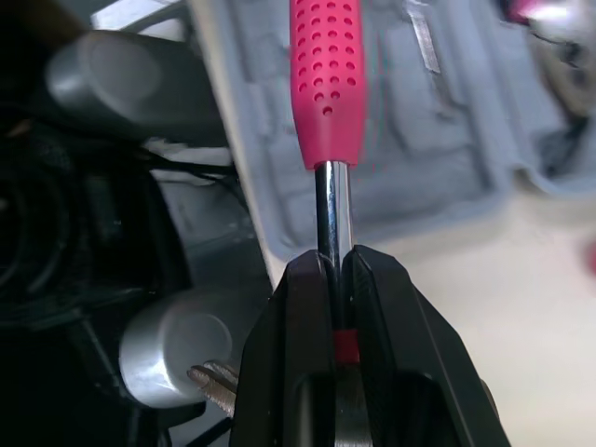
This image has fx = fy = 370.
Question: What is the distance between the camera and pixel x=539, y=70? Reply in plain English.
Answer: Roughly 0.169 metres.

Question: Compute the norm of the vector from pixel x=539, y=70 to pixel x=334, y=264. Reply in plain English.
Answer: Roughly 0.152 metres in a straight line.

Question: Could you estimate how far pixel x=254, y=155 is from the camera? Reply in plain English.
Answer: Somewhere near 0.200 metres.

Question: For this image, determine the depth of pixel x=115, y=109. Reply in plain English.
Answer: Maybe 0.295 metres.

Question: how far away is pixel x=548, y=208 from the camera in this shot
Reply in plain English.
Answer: Maybe 0.176 metres.

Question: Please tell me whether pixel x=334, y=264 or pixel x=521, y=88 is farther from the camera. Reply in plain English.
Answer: Pixel x=521, y=88 is the more distant one.

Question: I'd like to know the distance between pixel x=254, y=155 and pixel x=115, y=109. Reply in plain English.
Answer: Around 0.168 metres, point to point.

